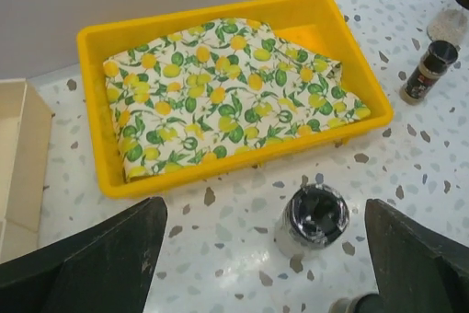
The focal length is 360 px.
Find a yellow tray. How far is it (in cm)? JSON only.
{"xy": [306, 18], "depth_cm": 59.3}
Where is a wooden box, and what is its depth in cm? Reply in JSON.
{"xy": [9, 107], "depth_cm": 44.9}
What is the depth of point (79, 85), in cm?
50.6
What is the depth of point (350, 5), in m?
0.645
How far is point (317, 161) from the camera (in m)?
0.502
